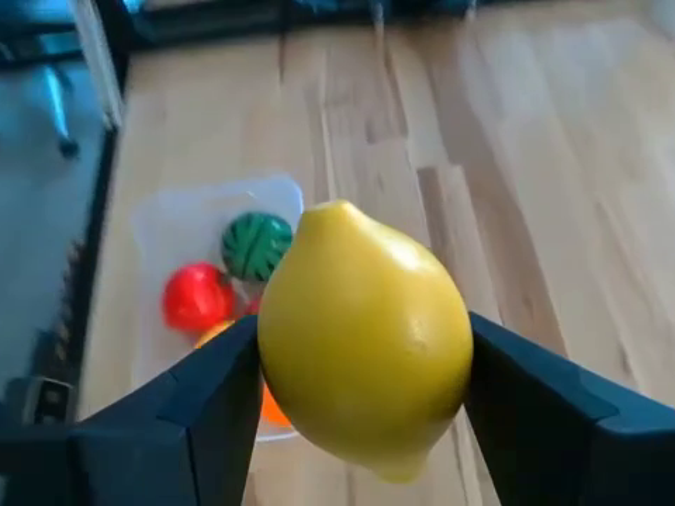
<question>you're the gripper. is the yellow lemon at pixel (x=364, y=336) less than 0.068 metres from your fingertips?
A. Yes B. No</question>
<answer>A.</answer>
